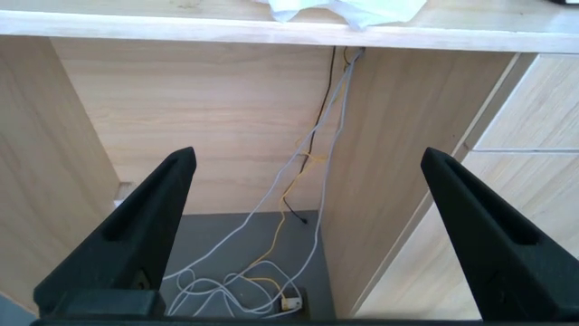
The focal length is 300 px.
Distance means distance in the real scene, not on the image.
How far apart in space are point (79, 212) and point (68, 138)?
0.646 feet

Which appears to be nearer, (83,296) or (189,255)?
(83,296)

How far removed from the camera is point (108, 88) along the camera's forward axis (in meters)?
0.779

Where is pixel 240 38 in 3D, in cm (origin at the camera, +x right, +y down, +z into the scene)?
(-4.0, -11.7, 26.5)

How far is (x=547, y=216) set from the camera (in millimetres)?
499

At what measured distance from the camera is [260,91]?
2.689ft

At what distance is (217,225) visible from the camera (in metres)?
1.161

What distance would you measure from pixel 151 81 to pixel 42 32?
1.844ft

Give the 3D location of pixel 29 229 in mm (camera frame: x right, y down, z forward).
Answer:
(-536, 122, 632)

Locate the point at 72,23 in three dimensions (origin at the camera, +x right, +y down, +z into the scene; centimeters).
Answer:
(-17.1, -11.9, 24.1)

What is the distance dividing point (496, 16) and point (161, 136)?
85.4cm

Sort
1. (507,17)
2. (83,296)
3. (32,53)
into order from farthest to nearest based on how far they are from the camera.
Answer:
(32,53)
(507,17)
(83,296)

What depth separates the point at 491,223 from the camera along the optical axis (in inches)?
3.58

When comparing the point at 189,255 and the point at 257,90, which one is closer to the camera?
the point at 257,90

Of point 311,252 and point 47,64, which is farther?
point 311,252

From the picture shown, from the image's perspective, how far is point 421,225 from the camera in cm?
50.3

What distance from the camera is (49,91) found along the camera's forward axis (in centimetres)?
68.3

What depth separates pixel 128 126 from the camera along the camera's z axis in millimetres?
871

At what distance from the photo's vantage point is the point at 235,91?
81.4 cm

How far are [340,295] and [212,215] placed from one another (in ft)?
1.869

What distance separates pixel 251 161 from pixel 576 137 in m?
0.799

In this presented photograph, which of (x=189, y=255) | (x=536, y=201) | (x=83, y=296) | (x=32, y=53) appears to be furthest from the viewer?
(x=189, y=255)

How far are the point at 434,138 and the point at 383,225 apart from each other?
0.243 m
